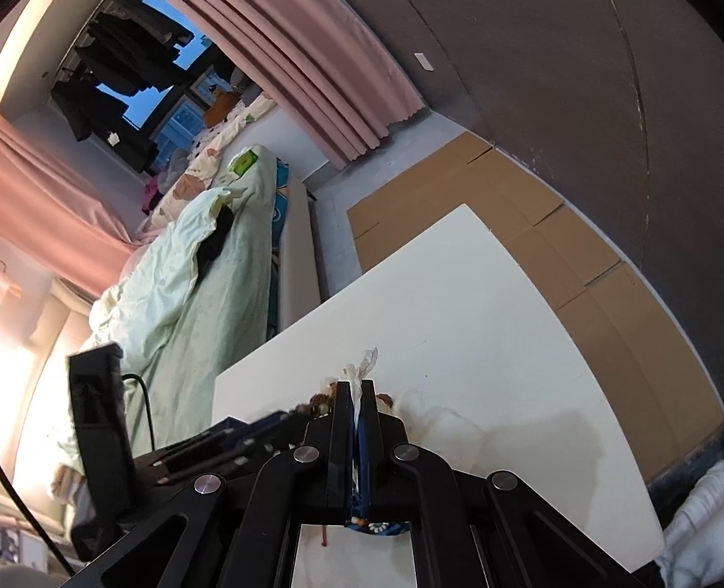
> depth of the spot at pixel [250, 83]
About 142 centimeters.
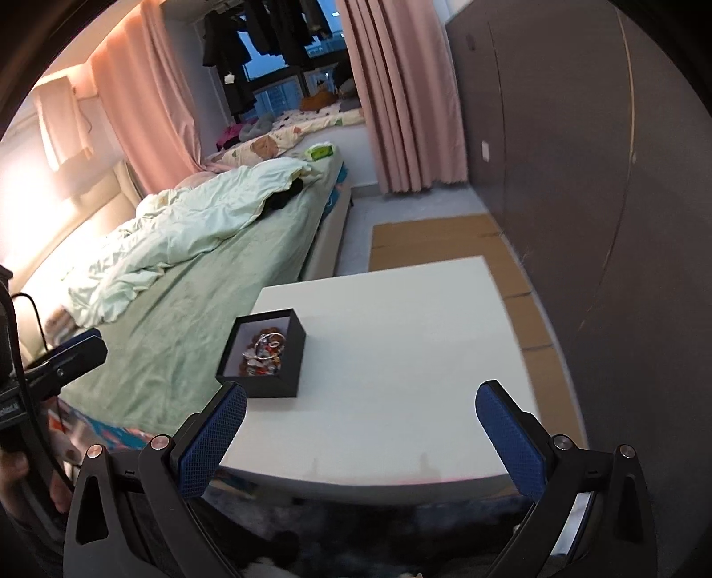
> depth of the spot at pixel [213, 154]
About 179 centimeters.
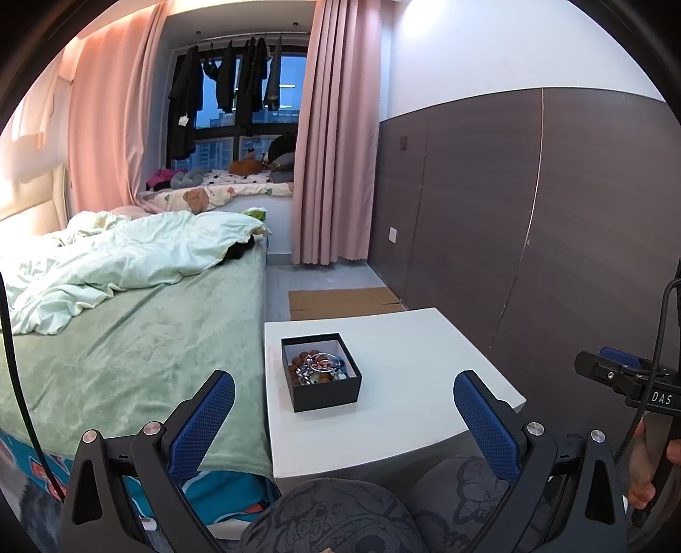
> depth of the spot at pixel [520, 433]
About 6 centimeters.
